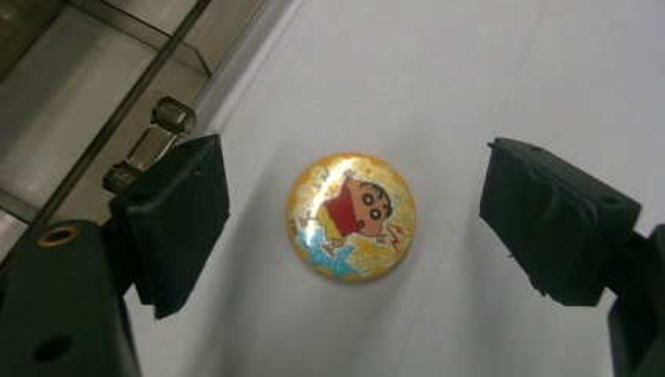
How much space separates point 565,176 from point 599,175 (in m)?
0.072

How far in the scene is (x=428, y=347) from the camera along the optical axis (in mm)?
109

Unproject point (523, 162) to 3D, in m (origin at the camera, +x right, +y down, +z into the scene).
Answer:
(0.047, -0.006, 0.082)

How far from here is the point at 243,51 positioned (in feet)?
0.429

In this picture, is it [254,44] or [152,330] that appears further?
[254,44]

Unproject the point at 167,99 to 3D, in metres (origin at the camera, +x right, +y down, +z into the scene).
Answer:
(-0.051, -0.028, 0.106)

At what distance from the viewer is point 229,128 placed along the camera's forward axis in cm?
12.3

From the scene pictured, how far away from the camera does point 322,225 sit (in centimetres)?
11.2

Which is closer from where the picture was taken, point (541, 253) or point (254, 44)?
point (541, 253)

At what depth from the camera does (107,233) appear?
66 millimetres

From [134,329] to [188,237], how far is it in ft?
0.180

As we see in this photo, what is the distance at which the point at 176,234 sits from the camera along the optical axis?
0.072 meters

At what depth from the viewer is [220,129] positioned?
0.404ft

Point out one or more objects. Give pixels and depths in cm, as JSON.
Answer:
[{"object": "white table", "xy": [486, 71], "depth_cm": 13.3}, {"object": "yellow cartoon badge", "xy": [350, 217], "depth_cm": 11.1}]

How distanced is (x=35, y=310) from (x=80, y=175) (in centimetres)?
5.3

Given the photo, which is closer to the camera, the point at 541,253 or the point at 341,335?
the point at 541,253

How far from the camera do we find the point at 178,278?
0.071 metres

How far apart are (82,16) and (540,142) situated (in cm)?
18.4
